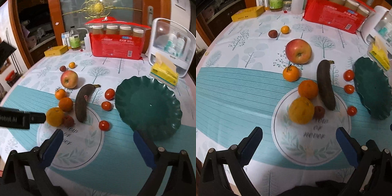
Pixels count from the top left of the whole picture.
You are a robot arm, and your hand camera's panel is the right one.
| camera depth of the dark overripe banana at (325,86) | 20.4 cm |
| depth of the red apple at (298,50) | 20.1 cm |
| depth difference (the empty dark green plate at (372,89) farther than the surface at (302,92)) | 4.7 cm |
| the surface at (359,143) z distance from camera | 19.8 cm |
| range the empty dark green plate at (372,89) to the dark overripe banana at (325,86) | 21.2 cm |
